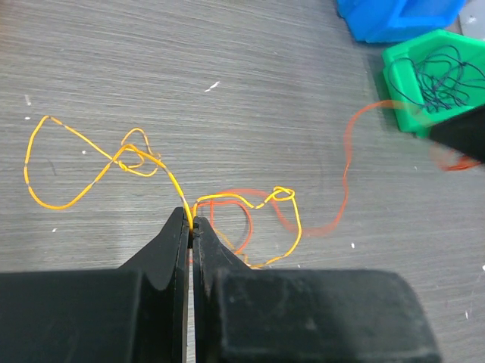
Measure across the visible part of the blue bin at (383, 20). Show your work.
Actual span ≈ 15.8 cm
Opposite edges: (345, 21), (453, 21)
Span in pixels = 453 - 345 = 108 px
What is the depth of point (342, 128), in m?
0.420
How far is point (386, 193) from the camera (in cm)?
41.6
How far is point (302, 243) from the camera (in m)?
0.349
